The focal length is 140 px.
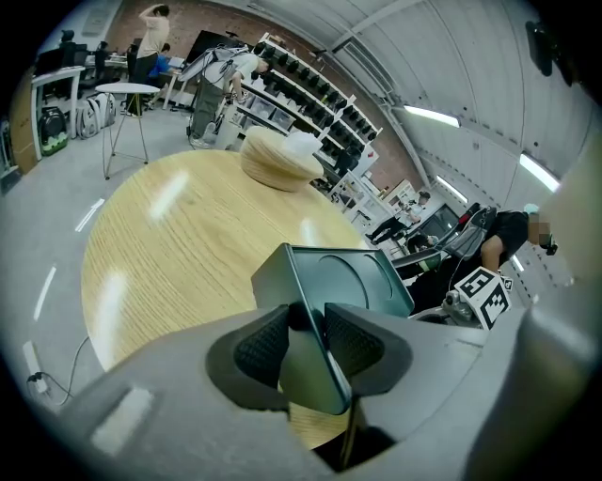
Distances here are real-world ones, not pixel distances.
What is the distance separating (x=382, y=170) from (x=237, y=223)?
5.44 meters

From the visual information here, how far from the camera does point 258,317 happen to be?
0.274 feet

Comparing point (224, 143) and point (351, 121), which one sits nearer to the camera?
point (224, 143)

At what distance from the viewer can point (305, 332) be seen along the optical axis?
98 millimetres

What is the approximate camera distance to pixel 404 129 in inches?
122.24

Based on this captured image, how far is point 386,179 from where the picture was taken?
4.58m

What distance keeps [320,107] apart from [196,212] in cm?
345.7

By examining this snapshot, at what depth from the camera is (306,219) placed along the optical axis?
354 millimetres

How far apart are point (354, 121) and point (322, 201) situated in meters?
3.49

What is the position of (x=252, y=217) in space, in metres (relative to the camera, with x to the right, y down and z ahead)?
(-0.093, -0.038, 0.250)

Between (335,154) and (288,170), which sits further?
(335,154)

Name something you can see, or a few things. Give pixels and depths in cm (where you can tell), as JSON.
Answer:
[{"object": "small white table", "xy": [127, 89]}, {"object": "box", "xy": [343, 277], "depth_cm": 14.2}]

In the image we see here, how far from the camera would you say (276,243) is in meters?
0.25

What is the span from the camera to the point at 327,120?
2.55 m

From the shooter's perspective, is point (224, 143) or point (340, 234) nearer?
point (340, 234)

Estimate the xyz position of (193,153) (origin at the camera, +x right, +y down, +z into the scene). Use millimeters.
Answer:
(-250, -193, 246)

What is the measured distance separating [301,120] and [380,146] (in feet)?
8.70

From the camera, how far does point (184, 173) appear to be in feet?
0.68
